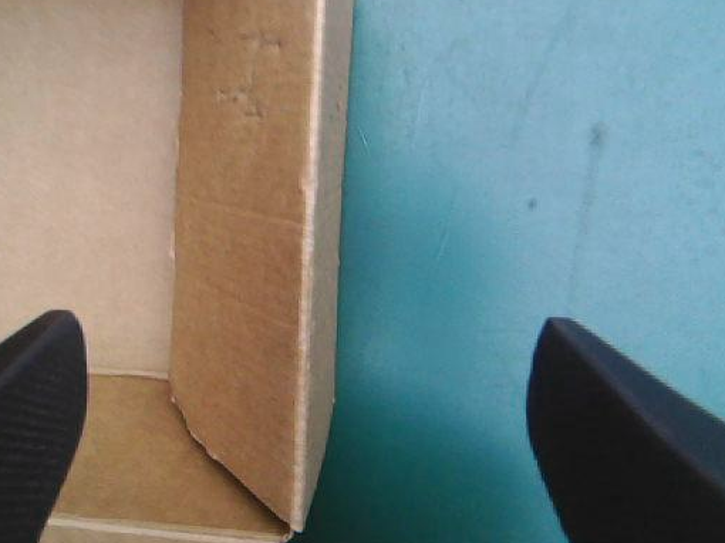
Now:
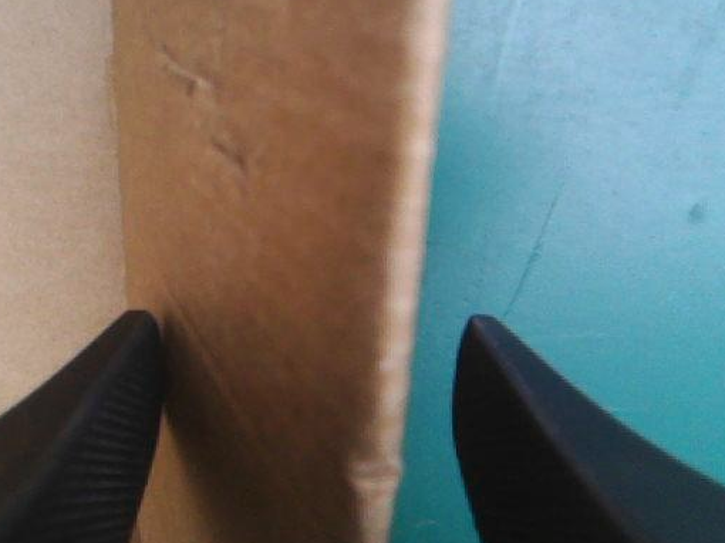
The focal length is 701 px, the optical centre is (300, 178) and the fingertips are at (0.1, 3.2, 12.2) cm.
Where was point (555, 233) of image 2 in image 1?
[455, 219]
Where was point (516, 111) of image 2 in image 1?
[427, 151]
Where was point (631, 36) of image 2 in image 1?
[483, 111]
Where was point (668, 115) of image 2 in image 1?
[508, 151]
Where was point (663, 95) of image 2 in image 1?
[504, 141]
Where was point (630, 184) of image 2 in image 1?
[492, 189]
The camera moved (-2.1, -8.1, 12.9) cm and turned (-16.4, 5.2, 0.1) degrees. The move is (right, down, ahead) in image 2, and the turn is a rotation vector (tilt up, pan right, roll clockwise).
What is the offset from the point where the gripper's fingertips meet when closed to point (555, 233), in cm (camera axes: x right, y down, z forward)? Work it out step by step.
Match in image 1: (455, 219)
Lens distortion: small
With the camera's turn undone = (455, 219) rotated by (16.4, -5.2, -0.1) degrees = (392, 16)
Shift in y = 16 − 233 = -217 px
Pixels from centre = 16 − 178 = -162 px
Depth = (focal length × move down − pixels from centre × move ahead) / shift = (701 × (-8.1) − (-162) × 12.9) / (-217) = (-5678.1 − (-2089.8)) / (-217) = -3588.3 / (-217) = 16.5 cm
Right of the camera = (x − centre x) × depth / focal length = (555 − 300) × 16.5 / 701 = 6.0 cm
Down from the camera = (y − centre y) × depth / focal length = (233 − 178) × 16.5 / 701 = 1.3 cm
Offset = (right, down, depth) − fingertips = (6.0, 1.3, 16.5) − (0.1, 3.2, 12.2) = (5.9, -1.9, 4.3) cm
Between the fingers? no
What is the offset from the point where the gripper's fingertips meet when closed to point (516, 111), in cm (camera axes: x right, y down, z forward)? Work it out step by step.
Match in image 1: (427, 151)
Lens distortion: small
With the camera's turn undone = (427, 151) rotated by (16.4, -5.2, -0.1) degrees = (367, -57)
Shift in y = -57 − 111 = -168 px
Pixels from centre = -57 − 178 = -235 px
Depth = (focal length × move down − pixels from centre × move ahead) / shift = (701 × (-8.1) − (-235) × 12.9) / (-168) = (-5678.1 − (-3031.5)) / (-168) = -2646.6 / (-168) = 15.8 cm
Right of the camera = (x − centre x) × depth / focal length = (516 − 300) × 15.8 / 701 = 4.9 cm
Down from the camera = (y − centre y) × depth / focal length = (111 − 178) × 15.8 / 701 = -1.5 cm
Offset = (right, down, depth) − fingertips = (4.9, -1.5, 15.8) − (0.1, 3.2, 12.2) = (4.8, -4.7, 3.6) cm
Between the fingers? no
